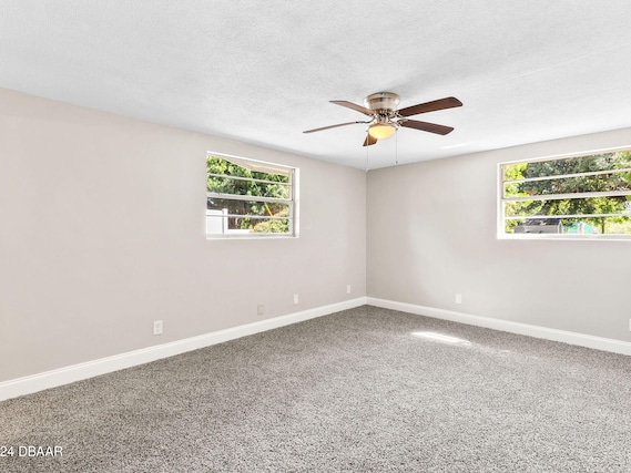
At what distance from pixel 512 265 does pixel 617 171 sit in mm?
1439

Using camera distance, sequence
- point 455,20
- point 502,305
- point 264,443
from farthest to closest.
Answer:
point 502,305 > point 264,443 > point 455,20

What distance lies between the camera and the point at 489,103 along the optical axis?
9.05 feet

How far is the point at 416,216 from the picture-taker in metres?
5.08

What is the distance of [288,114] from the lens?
309 centimetres

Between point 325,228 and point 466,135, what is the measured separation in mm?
2306

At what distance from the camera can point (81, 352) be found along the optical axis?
2.96m

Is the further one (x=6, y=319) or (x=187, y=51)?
(x=6, y=319)

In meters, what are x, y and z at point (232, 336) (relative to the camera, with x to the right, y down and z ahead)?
(-0.95, 1.15, 3.96)

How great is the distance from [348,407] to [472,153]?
360cm

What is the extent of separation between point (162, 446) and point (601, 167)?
4.74 m

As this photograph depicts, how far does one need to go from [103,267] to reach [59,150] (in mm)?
1025

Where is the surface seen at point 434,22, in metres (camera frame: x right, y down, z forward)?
(0.61, -1.09, 1.71)

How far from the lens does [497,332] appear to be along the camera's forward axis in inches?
162

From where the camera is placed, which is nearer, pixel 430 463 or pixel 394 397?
pixel 430 463

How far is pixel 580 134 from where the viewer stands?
3570 mm

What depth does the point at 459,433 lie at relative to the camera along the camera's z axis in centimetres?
207

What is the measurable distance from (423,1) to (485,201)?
3.36 metres

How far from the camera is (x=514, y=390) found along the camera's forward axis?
2.61 m

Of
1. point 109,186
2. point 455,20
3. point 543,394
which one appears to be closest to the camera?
point 455,20

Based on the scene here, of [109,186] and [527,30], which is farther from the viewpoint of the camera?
[109,186]

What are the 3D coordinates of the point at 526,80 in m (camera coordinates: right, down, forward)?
(1.48, -1.10, 2.33)

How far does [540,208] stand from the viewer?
157 inches
